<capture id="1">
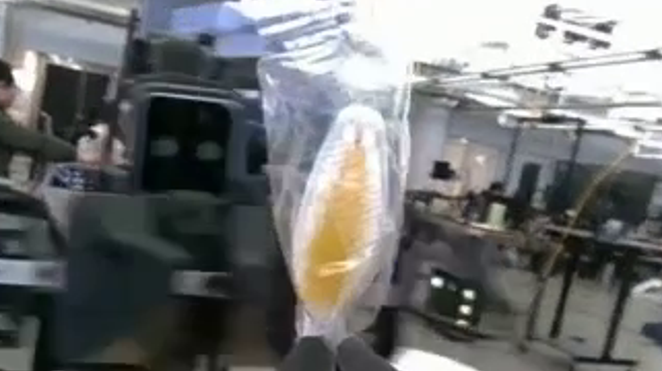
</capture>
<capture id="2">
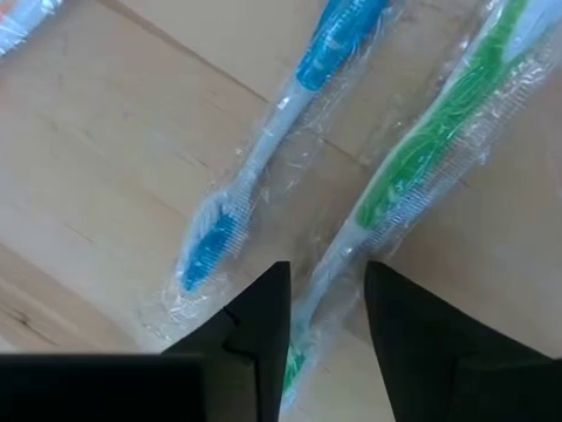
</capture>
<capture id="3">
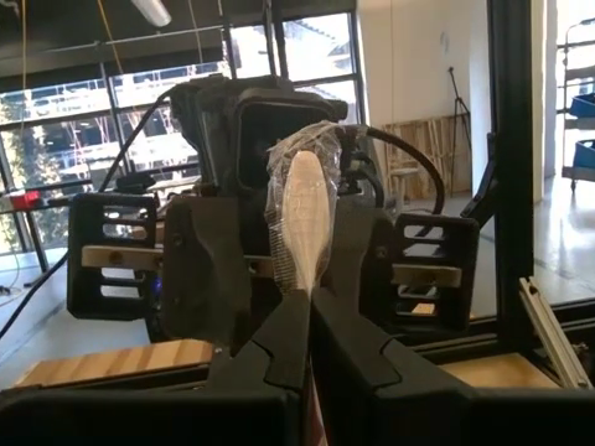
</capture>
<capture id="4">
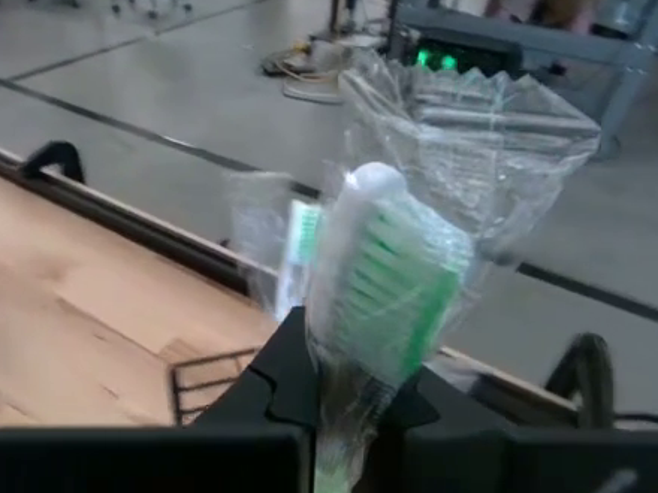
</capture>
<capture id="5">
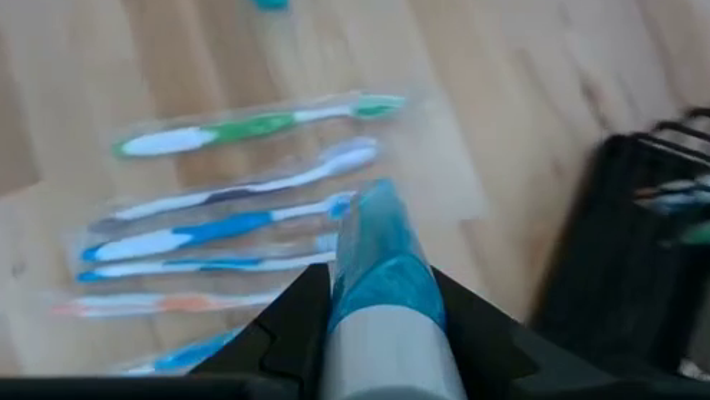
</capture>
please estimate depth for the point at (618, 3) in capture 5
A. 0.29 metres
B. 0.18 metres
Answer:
A. 0.29 metres
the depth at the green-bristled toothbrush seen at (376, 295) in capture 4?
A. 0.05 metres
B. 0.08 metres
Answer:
B. 0.08 metres
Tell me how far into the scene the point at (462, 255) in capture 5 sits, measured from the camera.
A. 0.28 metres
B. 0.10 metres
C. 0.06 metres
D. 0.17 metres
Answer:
A. 0.28 metres
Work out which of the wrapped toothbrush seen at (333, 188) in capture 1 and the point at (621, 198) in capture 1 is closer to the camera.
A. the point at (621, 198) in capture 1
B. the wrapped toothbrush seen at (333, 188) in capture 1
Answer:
B. the wrapped toothbrush seen at (333, 188) in capture 1
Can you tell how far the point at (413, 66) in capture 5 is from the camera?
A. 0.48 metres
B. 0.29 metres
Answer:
B. 0.29 metres
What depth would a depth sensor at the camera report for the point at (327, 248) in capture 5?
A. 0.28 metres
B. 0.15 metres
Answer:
A. 0.28 metres
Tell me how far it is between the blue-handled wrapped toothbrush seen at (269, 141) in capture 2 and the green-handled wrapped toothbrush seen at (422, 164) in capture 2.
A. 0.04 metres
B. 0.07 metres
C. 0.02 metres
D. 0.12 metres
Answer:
A. 0.04 metres
